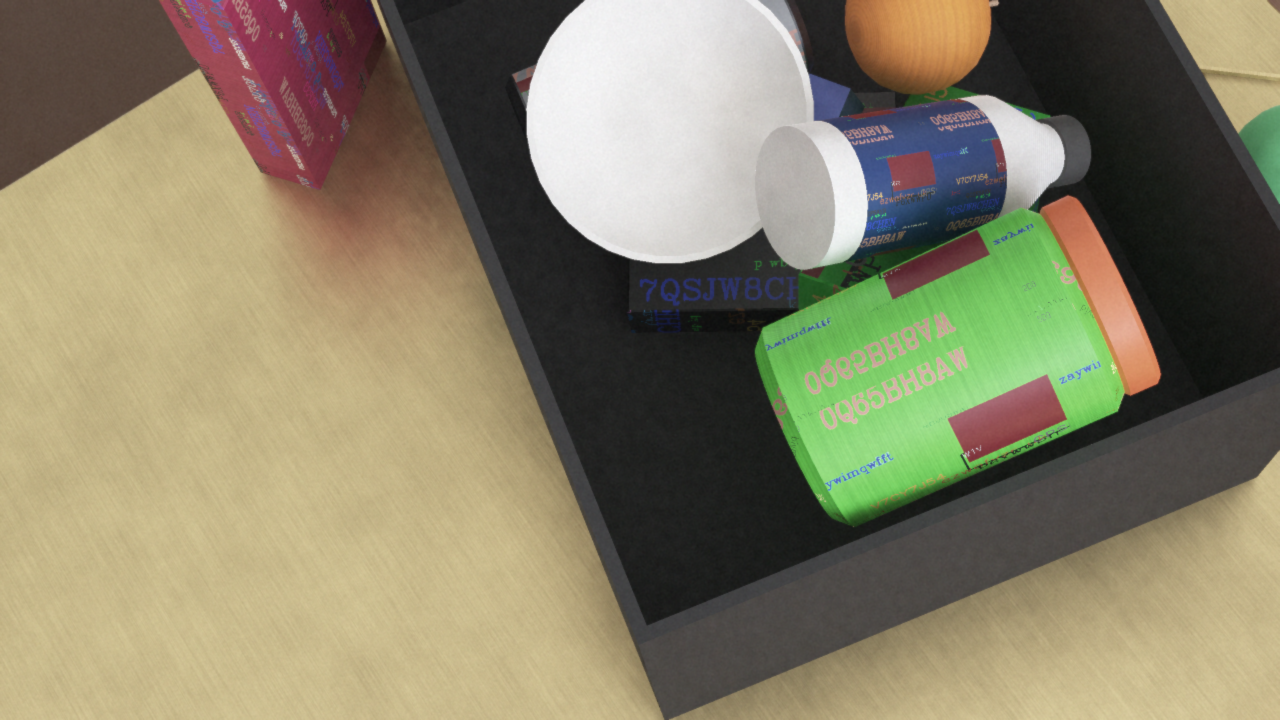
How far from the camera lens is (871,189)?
716 millimetres

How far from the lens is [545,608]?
865 millimetres

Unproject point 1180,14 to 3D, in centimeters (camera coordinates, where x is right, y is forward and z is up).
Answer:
(28.0, 95.2, 17.9)

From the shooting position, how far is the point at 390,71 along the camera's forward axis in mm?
973

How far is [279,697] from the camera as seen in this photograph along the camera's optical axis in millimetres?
859

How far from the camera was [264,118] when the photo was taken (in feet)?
2.903

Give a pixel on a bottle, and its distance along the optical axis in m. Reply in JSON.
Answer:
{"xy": [907, 176], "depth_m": 0.724}

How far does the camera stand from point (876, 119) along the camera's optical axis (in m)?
0.735

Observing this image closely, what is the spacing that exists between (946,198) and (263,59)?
0.320 m

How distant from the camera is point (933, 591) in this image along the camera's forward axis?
2.658ft

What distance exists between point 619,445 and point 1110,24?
0.298 meters

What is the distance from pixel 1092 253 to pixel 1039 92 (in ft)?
0.907

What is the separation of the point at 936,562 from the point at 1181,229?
0.196 m

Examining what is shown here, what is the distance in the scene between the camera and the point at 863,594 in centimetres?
75.8

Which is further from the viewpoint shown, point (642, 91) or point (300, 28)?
point (300, 28)

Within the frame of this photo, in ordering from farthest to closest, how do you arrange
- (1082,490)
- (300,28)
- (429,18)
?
(429,18) > (300,28) > (1082,490)

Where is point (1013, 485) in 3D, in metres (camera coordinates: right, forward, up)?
(0.141, 0.695, -0.047)

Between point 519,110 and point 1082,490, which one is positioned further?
point 519,110
